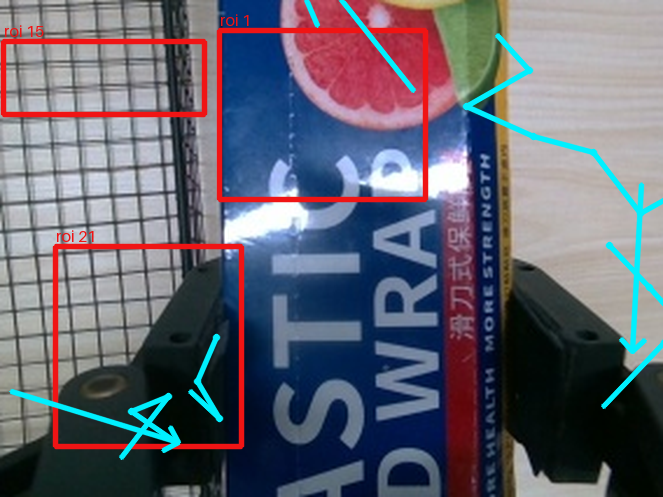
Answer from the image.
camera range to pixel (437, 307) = 7.4 centimetres
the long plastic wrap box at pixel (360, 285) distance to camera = 7.3 centimetres
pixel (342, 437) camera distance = 7.3 centimetres
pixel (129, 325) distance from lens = 24.4 centimetres
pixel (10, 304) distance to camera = 23.5 centimetres
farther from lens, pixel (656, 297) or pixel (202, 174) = Pixel (656, 297)
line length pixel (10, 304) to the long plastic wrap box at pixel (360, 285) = 22.7 centimetres
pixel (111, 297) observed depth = 24.2 centimetres
